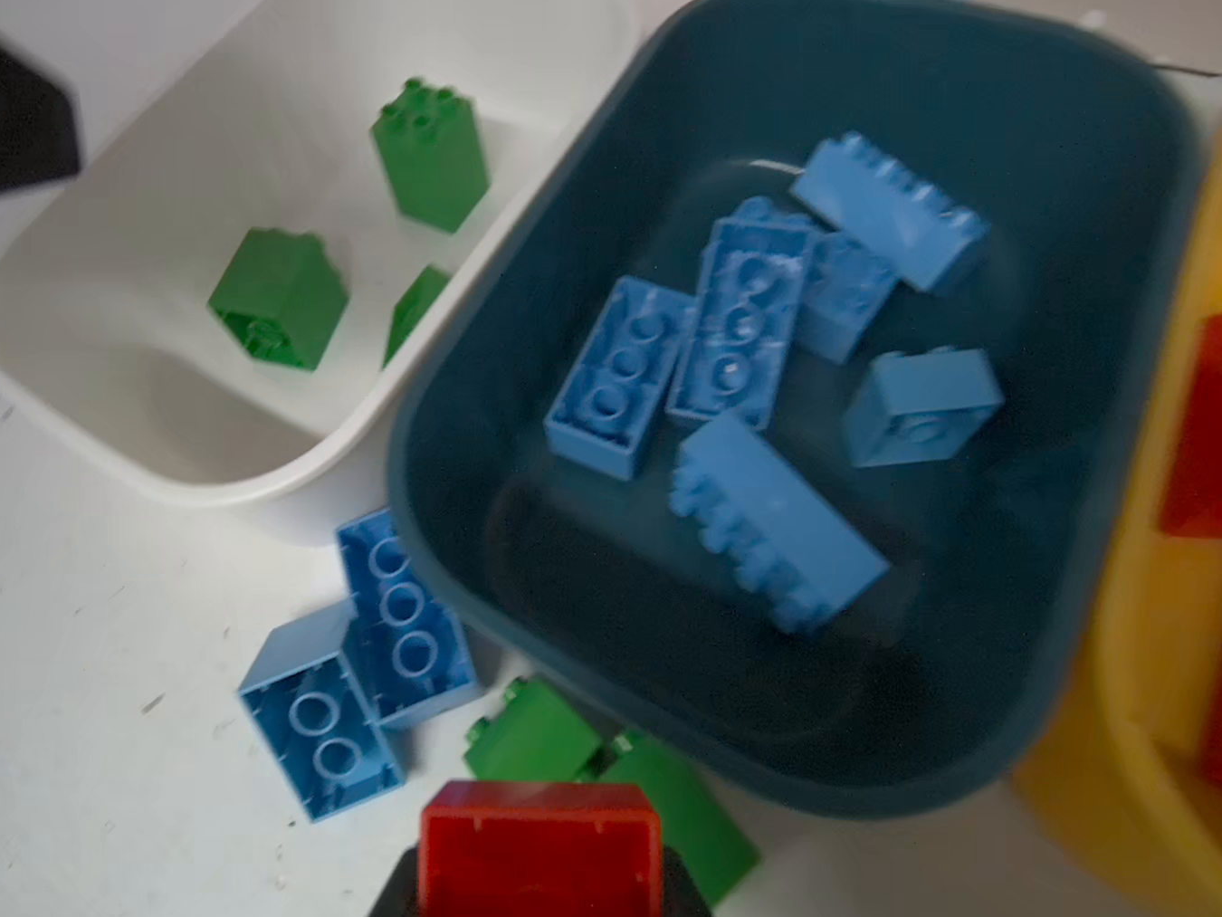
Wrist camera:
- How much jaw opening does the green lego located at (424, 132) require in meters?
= 0.042
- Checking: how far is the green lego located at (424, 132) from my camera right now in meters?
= 0.240
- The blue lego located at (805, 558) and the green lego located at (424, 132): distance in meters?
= 0.206
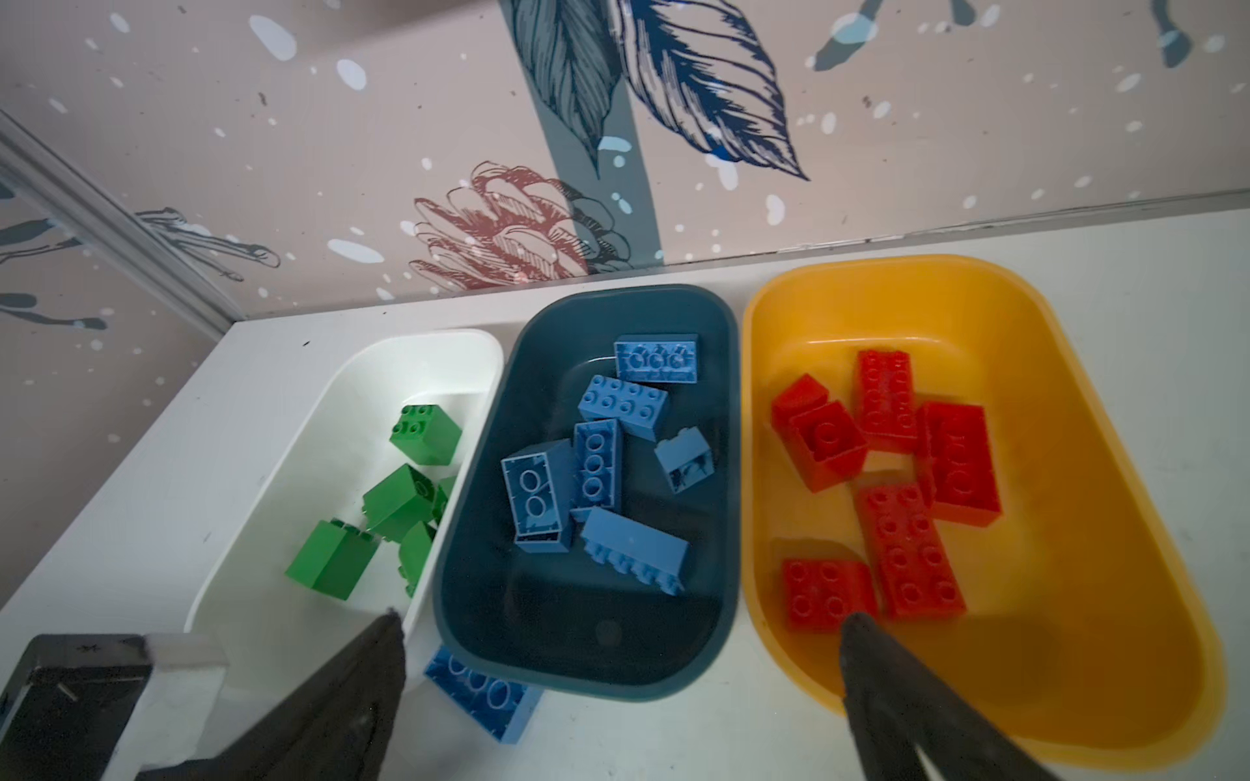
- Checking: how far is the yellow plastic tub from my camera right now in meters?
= 0.200
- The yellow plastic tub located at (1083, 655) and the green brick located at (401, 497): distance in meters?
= 0.392
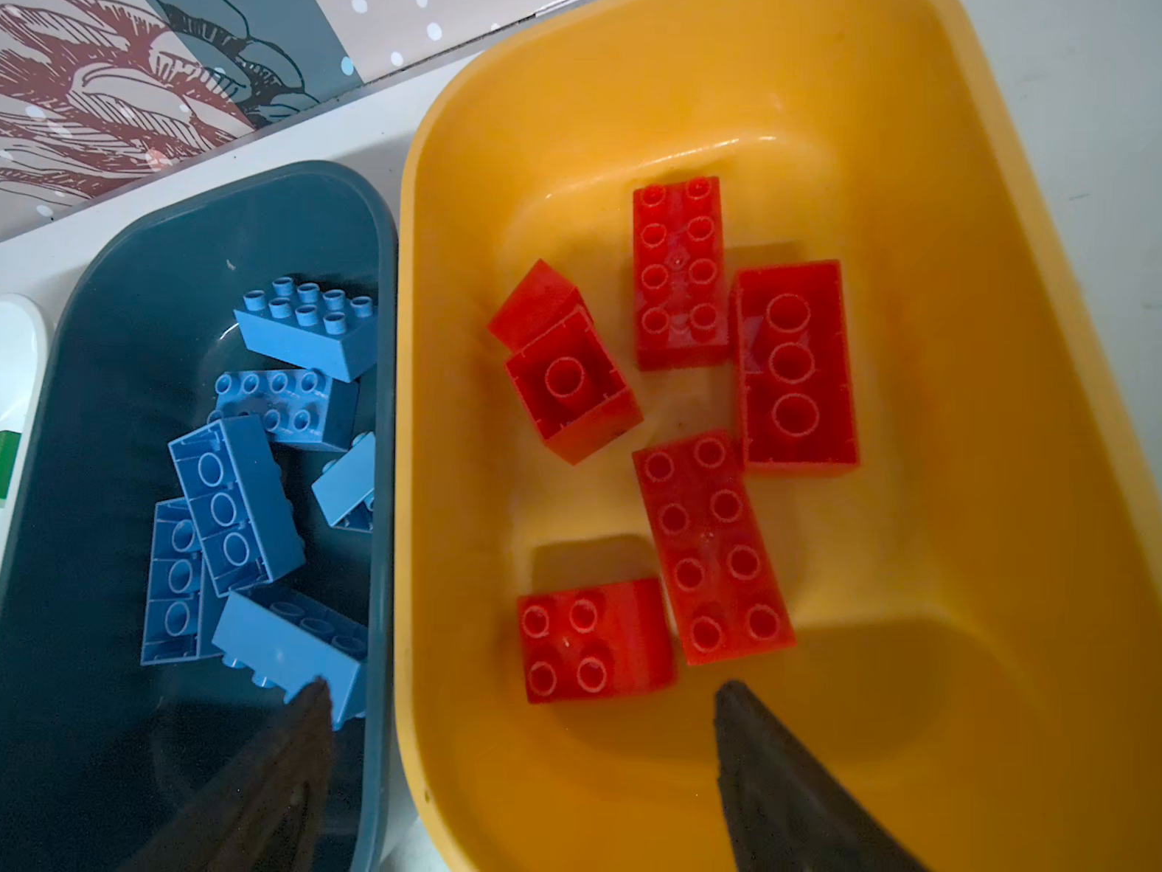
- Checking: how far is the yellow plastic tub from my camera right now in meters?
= 0.132
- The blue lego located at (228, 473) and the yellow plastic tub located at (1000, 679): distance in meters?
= 0.261
